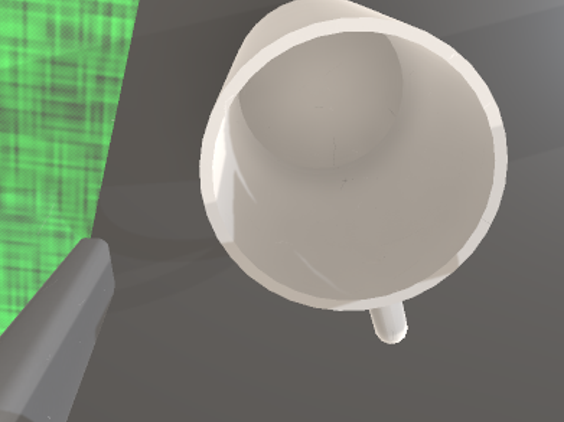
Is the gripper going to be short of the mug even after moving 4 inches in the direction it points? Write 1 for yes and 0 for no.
1
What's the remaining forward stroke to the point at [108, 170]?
approx. 4.8 inches
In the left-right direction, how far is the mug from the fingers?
0.4 inches right
